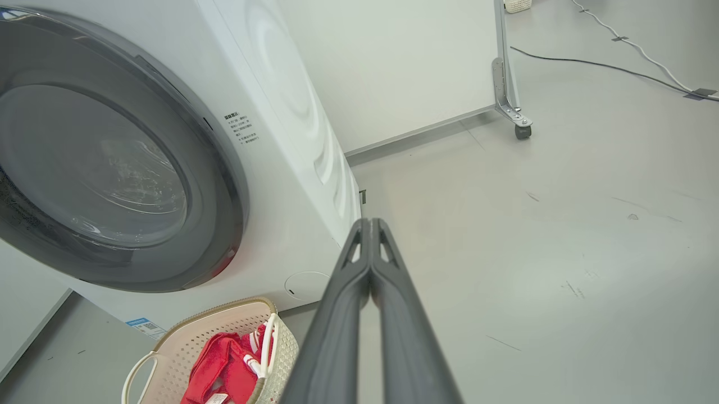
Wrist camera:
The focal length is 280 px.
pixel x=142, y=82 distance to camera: 11.0 inches
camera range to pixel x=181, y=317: 23.5 inches
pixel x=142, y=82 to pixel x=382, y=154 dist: 33.0 inches
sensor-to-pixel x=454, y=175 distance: 31.2 inches
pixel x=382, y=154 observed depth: 41.4 inches
